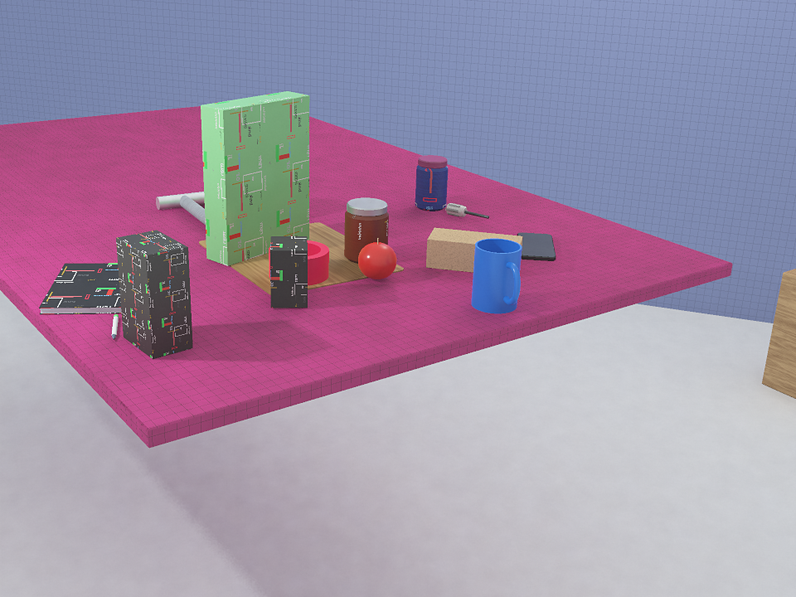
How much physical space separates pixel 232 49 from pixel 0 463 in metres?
2.136

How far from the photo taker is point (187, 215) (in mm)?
2034

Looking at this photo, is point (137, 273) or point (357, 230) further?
point (357, 230)

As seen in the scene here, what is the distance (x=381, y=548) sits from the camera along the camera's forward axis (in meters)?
2.453

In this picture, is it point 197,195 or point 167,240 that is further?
point 197,195

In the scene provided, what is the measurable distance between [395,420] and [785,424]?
1.238 metres

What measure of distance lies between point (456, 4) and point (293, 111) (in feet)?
7.406

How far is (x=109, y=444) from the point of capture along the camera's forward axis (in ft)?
9.422

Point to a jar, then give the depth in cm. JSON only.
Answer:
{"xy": [431, 182], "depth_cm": 209.0}

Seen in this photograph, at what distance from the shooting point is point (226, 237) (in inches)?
68.27

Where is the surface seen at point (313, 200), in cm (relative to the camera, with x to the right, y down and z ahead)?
(-18.5, -21.6, 216.6)

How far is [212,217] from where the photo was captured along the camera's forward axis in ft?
5.722

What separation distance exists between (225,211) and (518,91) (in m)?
2.400

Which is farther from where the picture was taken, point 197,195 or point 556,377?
point 556,377

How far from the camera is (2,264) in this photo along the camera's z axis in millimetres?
1732

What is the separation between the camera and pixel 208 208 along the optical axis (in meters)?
1.745

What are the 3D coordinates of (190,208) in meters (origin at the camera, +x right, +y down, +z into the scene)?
(-0.423, -0.183, 2.009)

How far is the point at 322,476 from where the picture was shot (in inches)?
108.30
